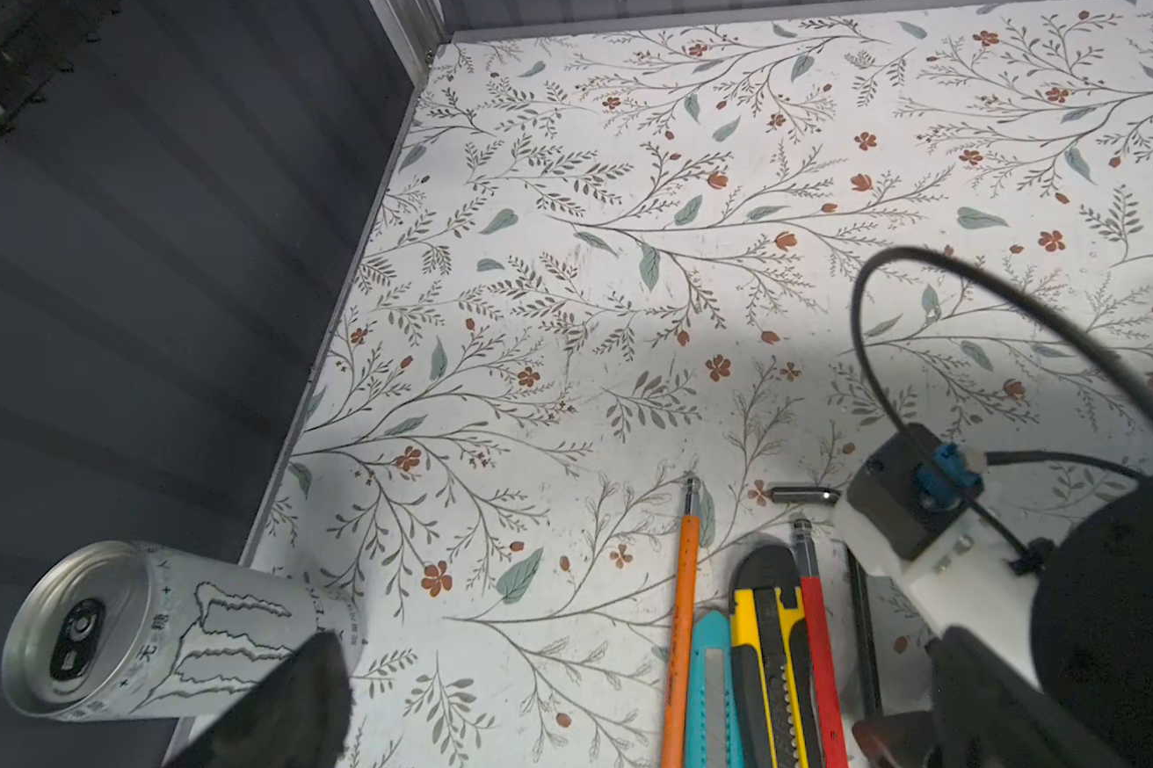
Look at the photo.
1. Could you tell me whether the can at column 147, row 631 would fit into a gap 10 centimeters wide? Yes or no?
Yes
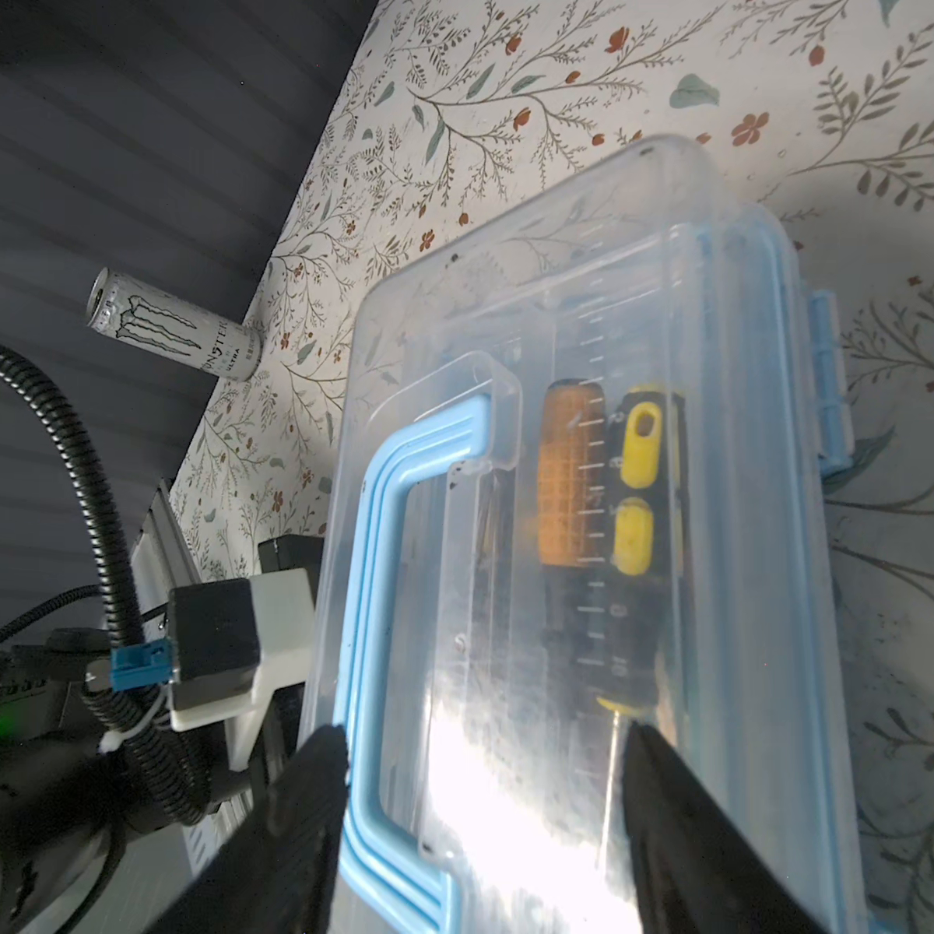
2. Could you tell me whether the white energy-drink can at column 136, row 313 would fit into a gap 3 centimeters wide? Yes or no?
No
